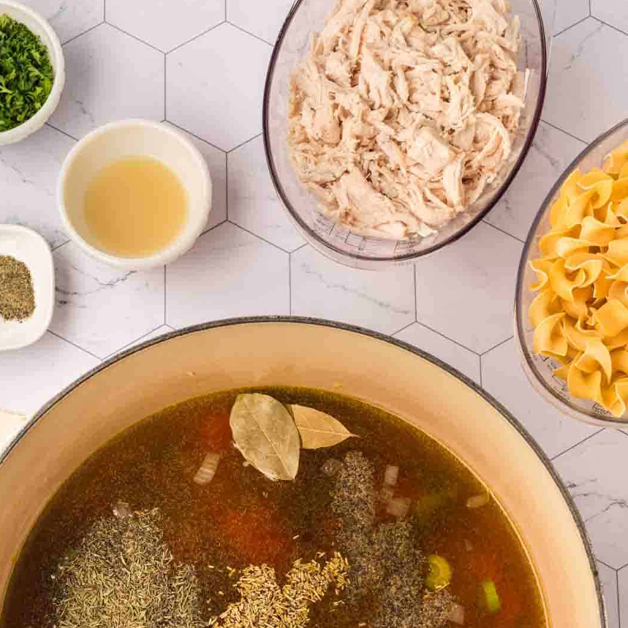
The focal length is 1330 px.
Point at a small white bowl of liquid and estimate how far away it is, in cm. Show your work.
Location: (134, 193)
Edges: (57, 192), (211, 194)
Span in pixels = √((211 − 57)² + (194 − 192)²) = 154 px
Real span ≈ 7.5 cm
Depth = focal length × real span / span in pixels = 1330 × 7.5 / 154 = 64.8 cm
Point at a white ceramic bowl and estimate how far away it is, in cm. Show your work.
Location: (120, 148)
Edges: (57, 182), (211, 185)
Span in pixels = √((211 − 57)² + (185 − 182)²) = 154 px
Real span ≈ 7.4 cm
Depth = focal length × real span / span in pixels = 1330 × 7.4 / 154 = 63.9 cm
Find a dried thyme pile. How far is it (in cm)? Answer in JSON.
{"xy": [134, 618], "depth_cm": 59.6}
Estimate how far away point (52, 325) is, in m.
0.649
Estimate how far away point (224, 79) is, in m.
0.660
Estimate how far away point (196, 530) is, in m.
0.605
